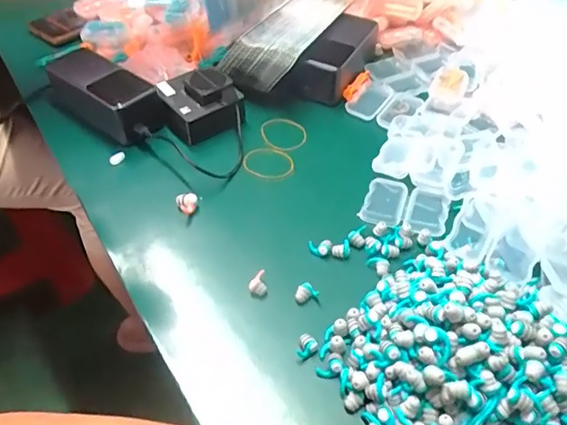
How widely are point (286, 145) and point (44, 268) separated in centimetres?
129.2

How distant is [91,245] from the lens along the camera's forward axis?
101.1cm

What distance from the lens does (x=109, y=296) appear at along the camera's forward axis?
3.809 feet

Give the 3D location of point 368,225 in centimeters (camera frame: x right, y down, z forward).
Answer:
(7.5, 1.1, 44.8)

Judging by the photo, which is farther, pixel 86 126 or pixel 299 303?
pixel 86 126

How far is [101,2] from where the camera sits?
2.240 ft

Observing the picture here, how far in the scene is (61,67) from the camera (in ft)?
1.802

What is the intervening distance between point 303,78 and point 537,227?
0.288 metres

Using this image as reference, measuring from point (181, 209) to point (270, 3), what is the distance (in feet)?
0.965

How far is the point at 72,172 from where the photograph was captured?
0.524 metres

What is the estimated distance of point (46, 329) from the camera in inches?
45.38

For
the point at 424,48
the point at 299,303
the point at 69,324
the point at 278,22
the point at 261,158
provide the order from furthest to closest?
the point at 69,324 > the point at 424,48 > the point at 278,22 > the point at 261,158 > the point at 299,303

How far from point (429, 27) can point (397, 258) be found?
15.19 inches

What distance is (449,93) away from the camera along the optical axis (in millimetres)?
554

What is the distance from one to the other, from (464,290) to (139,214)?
28.5 cm

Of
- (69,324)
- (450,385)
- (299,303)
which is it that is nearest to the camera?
(450,385)

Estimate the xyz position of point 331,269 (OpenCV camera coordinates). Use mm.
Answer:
(40, 47, 423)

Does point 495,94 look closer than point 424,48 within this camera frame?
Yes

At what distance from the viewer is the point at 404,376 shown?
0.325m

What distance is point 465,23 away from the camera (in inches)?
25.60

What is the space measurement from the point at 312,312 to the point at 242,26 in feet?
1.161

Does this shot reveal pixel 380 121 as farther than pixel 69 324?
No

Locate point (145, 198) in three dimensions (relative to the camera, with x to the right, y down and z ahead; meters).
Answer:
(-0.128, -0.013, 0.477)
